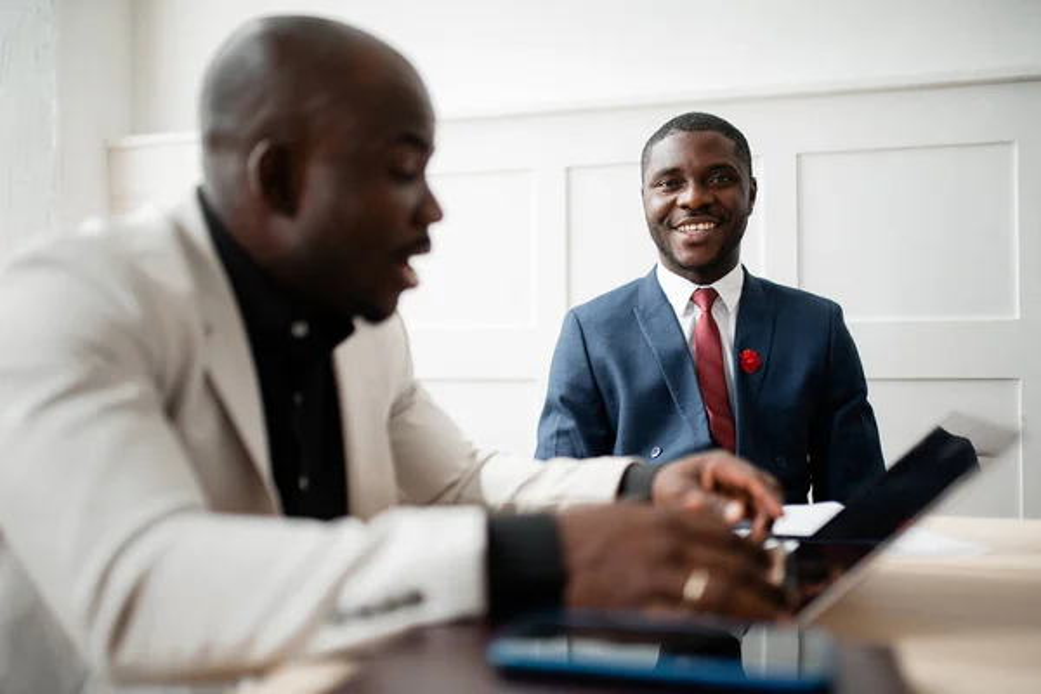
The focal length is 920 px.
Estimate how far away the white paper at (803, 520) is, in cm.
111.4
